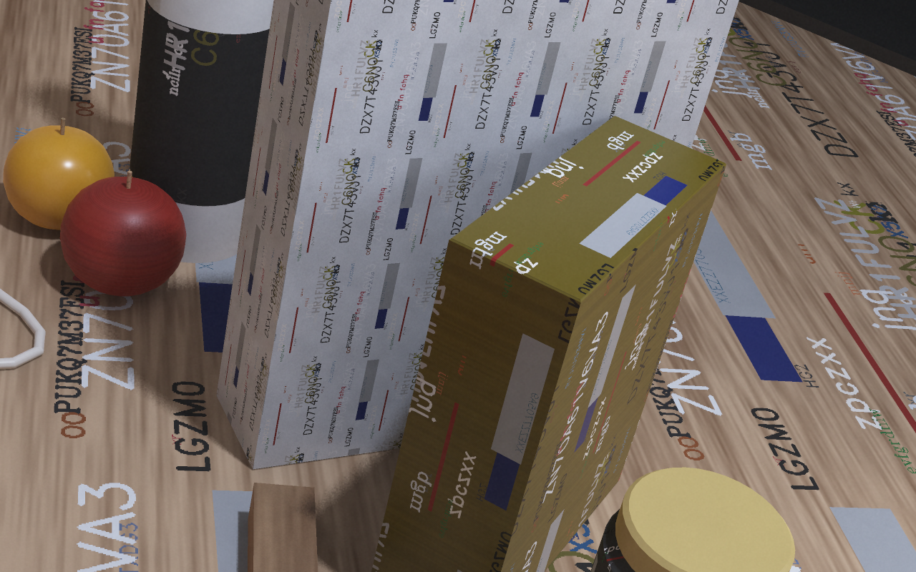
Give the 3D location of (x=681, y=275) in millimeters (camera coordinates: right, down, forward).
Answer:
(107, -5, 722)

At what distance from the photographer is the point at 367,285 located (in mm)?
718

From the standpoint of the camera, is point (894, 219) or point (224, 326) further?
point (894, 219)

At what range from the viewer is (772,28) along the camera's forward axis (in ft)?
4.650

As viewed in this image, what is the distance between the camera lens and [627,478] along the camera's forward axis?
81.2cm

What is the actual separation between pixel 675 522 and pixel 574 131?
21.8cm

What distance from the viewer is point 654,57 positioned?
0.712 meters

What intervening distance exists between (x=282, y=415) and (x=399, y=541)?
103 mm

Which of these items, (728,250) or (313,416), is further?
(728,250)

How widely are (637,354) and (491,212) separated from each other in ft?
0.434

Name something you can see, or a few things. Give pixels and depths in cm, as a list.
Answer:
- box (544, 354): 59.6 cm

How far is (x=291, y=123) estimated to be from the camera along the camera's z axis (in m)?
0.671

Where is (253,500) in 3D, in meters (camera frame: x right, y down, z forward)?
(-0.096, 0.100, 0.707)

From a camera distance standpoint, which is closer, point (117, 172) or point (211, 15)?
point (211, 15)

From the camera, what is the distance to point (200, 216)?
88.2cm

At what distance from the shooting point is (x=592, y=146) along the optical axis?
2.260 ft

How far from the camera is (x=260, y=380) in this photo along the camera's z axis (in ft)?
2.410

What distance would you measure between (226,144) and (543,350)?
33.0 centimetres
